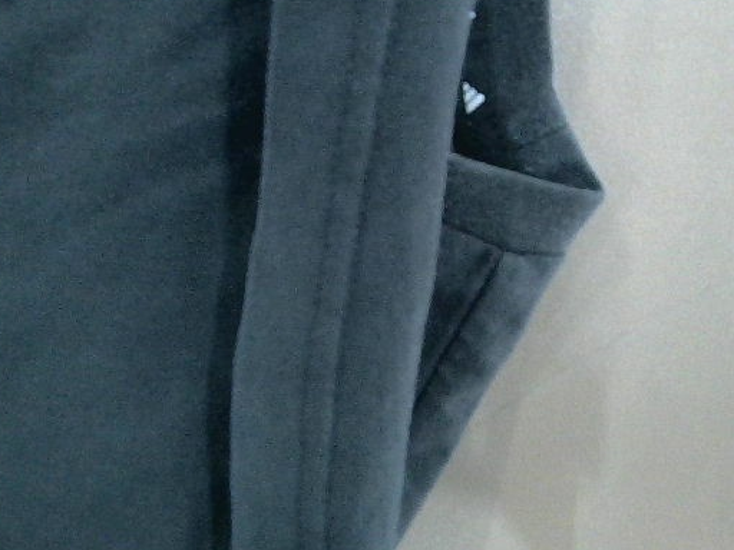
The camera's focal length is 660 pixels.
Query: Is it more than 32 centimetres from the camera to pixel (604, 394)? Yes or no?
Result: no
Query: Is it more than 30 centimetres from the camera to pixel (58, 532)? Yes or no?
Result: no
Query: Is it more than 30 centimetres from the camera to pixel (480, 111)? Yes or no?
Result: no
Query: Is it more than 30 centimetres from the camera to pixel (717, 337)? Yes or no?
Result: no
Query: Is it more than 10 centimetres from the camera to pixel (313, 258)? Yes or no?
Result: yes
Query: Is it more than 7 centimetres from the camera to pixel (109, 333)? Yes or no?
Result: yes
